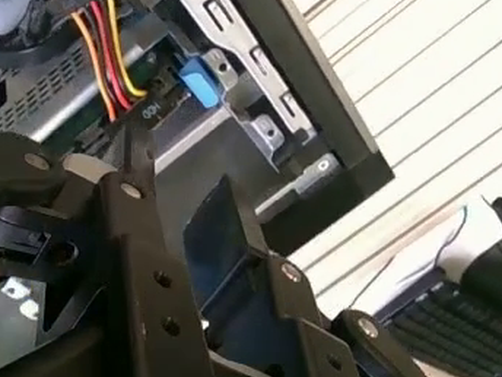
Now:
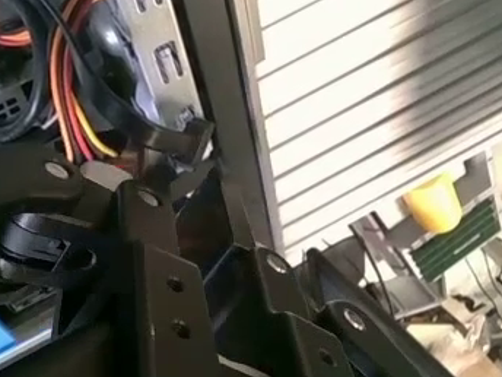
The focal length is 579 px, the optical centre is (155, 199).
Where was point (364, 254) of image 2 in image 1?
out of view
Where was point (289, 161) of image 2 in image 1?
[426, 82]
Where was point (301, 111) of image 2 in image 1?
[421, 17]
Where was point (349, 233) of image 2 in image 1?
out of view
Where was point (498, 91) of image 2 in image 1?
out of view
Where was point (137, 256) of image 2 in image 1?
on the gripper
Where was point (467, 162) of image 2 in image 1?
out of view
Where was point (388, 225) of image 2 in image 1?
out of view
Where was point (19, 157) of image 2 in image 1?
on the gripper
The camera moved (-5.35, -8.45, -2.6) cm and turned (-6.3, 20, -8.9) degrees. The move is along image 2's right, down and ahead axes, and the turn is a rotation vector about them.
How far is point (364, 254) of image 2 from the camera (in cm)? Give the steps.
Same point in image 1: out of view, so can't triangulate
Estimated depth ≈ 92.1 cm
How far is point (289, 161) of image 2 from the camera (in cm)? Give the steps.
Same point in image 1: (426, 82)
Lens distortion: small
Corrected for the turn = (426, 82) rotated by (6.3, -20, 8.9) degrees = (229, 54)
Shift in y = 54 - 161 = -107 px
Pixels from centre = 54 - 199 = -145 px
Depth = (focal length * move down - pixels from centre * move ahead) / shift = (579 * (-8.45) - (-145) * (-2.6)) / (-107) = (-4892.55 - 377) / (-107) = -5269.55 / (-107) = 49.2 cm
